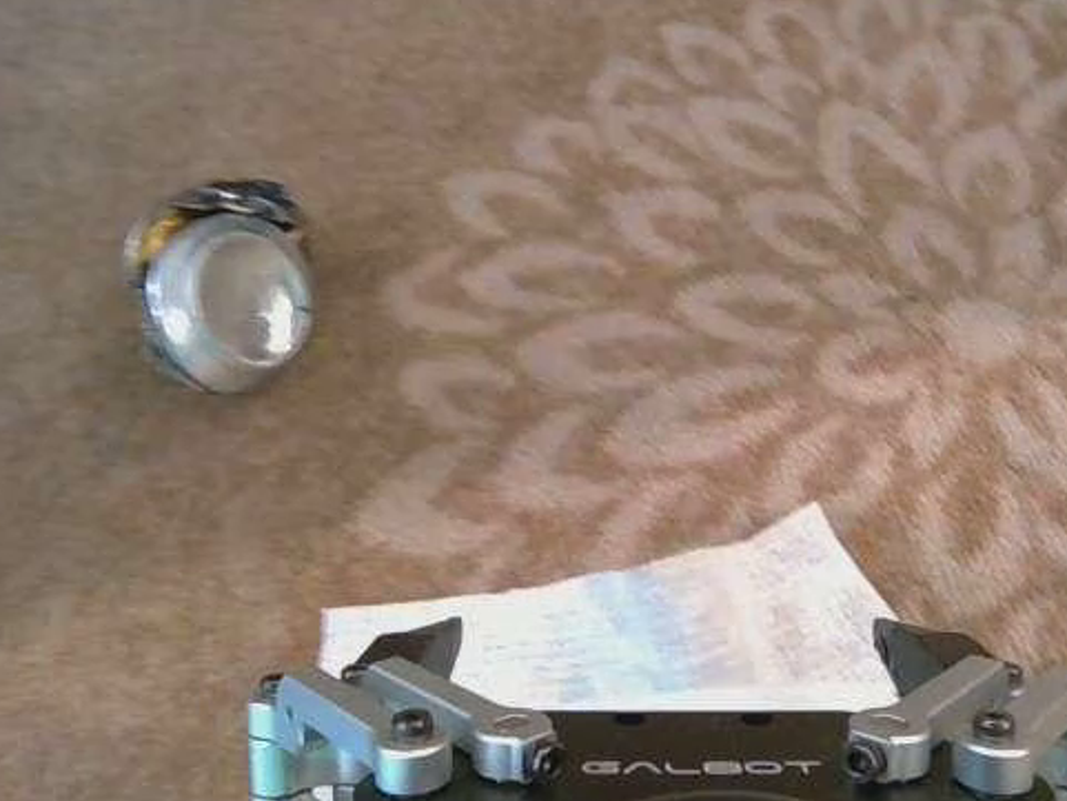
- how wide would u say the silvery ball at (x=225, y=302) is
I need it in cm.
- Approximately 5.9 centimeters
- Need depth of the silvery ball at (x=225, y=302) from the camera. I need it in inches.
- Approximately 12.0 inches
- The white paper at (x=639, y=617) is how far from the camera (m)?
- Approximately 0.273 meters
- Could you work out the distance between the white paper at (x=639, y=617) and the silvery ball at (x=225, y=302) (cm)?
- Approximately 18.1 centimeters
